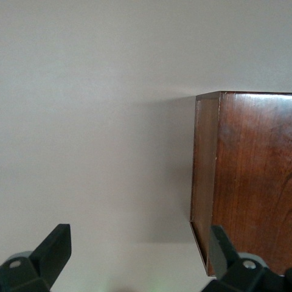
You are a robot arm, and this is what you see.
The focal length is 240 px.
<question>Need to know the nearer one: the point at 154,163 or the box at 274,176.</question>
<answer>The box at 274,176, I think.</answer>
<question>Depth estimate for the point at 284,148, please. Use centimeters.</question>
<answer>The depth is 40 cm.</answer>
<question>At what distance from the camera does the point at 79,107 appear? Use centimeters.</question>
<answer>It's 61 cm away.</answer>
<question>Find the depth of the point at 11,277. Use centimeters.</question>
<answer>Close to 10 cm.</answer>
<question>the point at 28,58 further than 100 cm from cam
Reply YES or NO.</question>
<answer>NO</answer>
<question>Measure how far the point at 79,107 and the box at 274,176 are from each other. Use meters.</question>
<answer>~0.47 m</answer>
